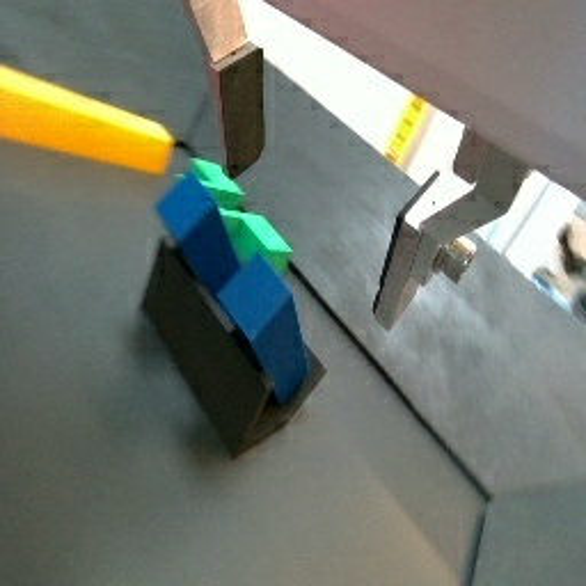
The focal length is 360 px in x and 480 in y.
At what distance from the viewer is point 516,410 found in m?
0.378

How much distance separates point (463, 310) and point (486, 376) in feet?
0.209

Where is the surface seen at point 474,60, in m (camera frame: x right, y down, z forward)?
(0.032, -0.030, 0.060)

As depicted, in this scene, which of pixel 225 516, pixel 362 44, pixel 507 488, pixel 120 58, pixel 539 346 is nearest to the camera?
pixel 362 44

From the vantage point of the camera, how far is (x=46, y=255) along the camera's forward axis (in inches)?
10.19

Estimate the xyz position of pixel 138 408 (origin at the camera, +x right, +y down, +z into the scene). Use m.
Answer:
(-0.089, 0.051, 0.215)

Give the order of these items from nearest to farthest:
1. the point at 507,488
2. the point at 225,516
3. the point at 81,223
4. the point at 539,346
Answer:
the point at 225,516, the point at 81,223, the point at 507,488, the point at 539,346

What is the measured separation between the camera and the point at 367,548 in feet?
0.772

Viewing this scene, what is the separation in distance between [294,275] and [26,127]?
30.8 centimetres

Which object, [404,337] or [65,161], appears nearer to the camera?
[65,161]

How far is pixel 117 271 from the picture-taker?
290 millimetres

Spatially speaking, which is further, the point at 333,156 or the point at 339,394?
the point at 333,156

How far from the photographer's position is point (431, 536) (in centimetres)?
27.6

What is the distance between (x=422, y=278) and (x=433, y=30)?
0.055 meters

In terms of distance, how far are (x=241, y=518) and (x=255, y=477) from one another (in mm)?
26

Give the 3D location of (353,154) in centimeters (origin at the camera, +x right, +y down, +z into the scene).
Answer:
(10.1, -15.8, 53.5)

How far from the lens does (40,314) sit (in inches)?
8.74

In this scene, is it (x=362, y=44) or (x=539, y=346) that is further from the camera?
(x=539, y=346)

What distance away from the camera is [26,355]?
0.199 meters

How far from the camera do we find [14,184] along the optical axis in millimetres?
293

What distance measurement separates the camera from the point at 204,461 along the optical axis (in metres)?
0.216

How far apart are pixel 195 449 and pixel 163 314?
8.1cm

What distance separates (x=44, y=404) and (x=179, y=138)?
44.5 centimetres
